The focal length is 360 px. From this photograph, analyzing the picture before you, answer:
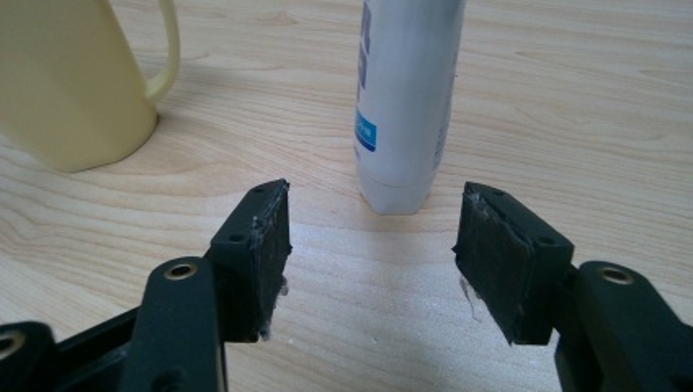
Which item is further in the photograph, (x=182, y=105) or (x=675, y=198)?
(x=182, y=105)

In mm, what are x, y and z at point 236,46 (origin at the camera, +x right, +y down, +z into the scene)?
(-85, -116, 275)

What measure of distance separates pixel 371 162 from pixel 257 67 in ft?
0.509

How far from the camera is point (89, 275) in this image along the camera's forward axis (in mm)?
164

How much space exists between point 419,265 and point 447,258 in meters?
0.013

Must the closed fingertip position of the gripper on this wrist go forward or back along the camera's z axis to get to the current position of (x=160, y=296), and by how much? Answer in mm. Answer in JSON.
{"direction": "back", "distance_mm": 52}

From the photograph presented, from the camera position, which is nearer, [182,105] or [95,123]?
[95,123]

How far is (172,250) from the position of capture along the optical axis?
169 mm

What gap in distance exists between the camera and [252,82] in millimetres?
245

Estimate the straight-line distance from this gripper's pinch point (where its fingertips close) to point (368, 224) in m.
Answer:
0.059

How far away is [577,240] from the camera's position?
16.0cm

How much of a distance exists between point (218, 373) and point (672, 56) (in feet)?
1.052

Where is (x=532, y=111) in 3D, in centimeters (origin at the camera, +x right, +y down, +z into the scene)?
(11.1, -5.0, 21.0)

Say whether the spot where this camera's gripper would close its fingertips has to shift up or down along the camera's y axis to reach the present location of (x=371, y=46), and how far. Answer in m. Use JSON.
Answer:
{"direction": "up", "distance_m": 0.054}

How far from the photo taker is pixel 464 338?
5.43 inches

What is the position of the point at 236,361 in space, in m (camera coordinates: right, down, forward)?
(-0.043, 0.065, 0.138)

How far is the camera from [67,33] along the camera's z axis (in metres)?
0.154

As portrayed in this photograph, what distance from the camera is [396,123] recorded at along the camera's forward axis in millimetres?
126

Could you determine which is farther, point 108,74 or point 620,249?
point 108,74

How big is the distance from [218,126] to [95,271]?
103 mm

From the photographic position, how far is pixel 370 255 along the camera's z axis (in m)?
0.161

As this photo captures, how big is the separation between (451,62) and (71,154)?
19.9cm

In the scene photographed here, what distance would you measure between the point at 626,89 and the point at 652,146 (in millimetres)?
49

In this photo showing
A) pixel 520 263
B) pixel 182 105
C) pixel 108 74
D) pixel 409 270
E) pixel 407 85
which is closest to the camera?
pixel 520 263

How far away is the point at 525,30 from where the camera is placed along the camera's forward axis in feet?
0.871

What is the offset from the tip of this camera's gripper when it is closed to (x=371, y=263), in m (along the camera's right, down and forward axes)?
(0.003, 0.024, 0.047)

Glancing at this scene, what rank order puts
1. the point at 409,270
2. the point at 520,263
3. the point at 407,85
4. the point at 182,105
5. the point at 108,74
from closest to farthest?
the point at 520,263 → the point at 407,85 → the point at 409,270 → the point at 108,74 → the point at 182,105
